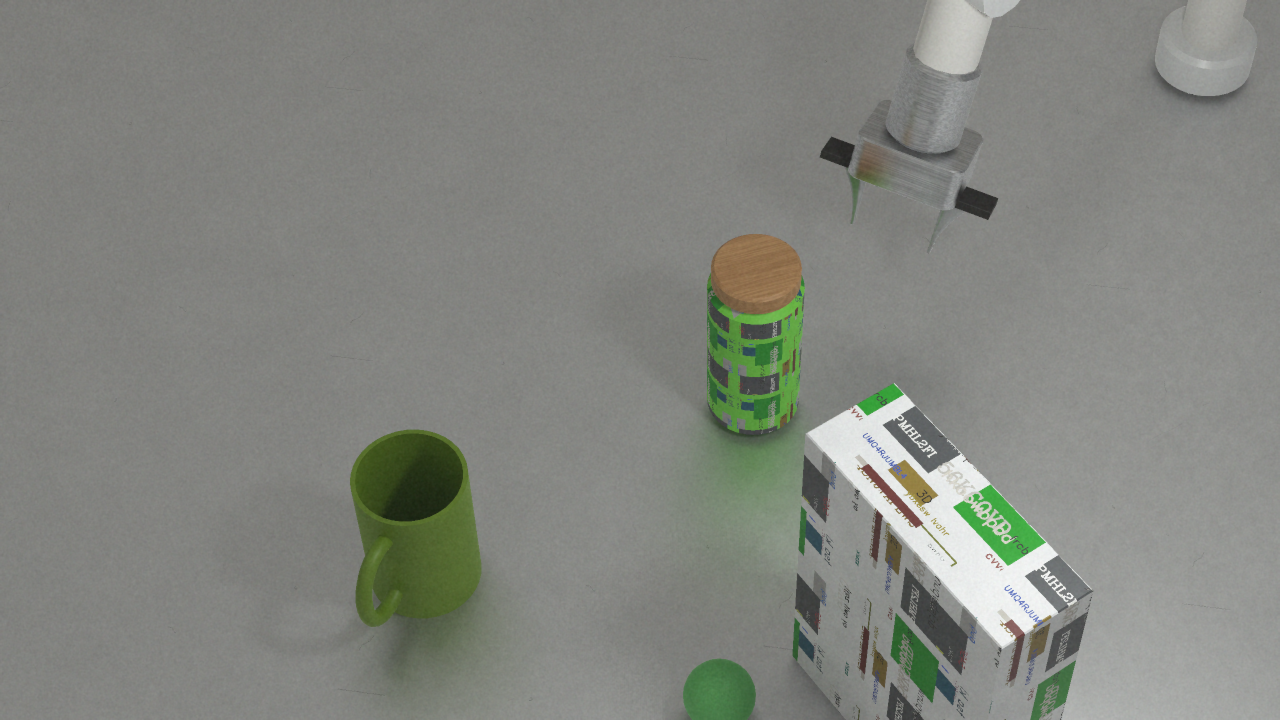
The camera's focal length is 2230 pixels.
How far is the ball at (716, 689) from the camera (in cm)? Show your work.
True size ≈ 4.1 cm
Endpoints: (683, 689), (754, 689)
Size in the image = 754 - 683 = 71 px
Distance = focal length × true size / size in the image = 2230 × 4.1 / 71 = 128.8 cm
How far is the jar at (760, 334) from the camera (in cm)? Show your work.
True size ≈ 5.8 cm
Endpoints: (707, 334), (801, 334)
Size in the image = 801 - 707 = 94 px
Distance = focal length × true size / size in the image = 2230 × 5.8 / 94 = 137.6 cm
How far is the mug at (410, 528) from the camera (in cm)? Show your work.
True size ≈ 11.9 cm
Endpoints: (396, 431), (423, 617)
Size in the image = √((423 - 396)² + (617 - 431)²) = 188 px
Distance = focal length × true size / size in the image = 2230 × 11.9 / 188 = 141.2 cm
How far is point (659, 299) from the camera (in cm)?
152.9
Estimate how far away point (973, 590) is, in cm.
111.1
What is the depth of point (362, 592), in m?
1.301
